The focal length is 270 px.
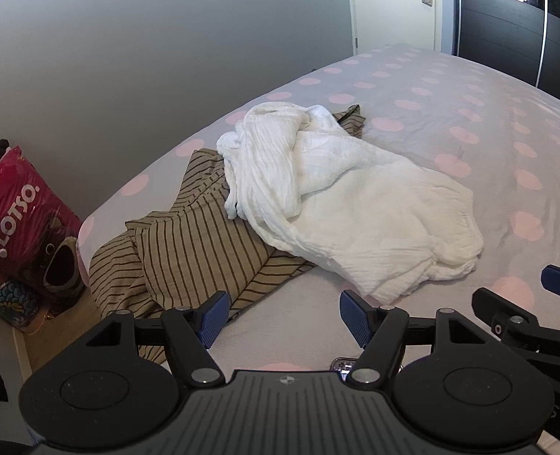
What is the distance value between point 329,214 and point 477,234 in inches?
8.37

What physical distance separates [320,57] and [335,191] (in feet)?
6.510

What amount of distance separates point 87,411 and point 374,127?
1.988 ft

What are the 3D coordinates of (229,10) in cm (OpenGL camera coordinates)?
(-29.5, 122.5, -117.3)

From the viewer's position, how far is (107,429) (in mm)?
37

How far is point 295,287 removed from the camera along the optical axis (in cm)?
32.1

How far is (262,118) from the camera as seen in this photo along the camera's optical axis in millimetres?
424

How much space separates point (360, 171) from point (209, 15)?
1378 millimetres

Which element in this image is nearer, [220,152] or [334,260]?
[334,260]

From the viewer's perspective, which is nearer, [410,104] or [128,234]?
[128,234]

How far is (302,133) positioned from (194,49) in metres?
1.196

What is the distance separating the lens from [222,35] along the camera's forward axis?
124.2 cm

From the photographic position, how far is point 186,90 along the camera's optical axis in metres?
1.276

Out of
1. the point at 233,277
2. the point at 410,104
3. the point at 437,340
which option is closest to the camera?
the point at 437,340

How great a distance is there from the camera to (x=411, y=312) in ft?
0.889

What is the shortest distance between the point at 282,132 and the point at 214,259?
0.212 m

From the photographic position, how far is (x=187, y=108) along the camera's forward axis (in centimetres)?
133.7

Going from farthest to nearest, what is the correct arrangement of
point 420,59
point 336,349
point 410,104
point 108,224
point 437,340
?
point 420,59
point 410,104
point 108,224
point 336,349
point 437,340

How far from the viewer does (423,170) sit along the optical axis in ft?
1.319

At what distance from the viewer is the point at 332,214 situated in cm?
34.1

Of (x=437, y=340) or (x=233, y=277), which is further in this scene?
(x=233, y=277)

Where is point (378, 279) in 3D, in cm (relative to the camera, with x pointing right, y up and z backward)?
(10.5, -5.6, -28.0)

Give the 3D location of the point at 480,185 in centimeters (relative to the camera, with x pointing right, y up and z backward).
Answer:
(34.8, 7.6, -38.4)
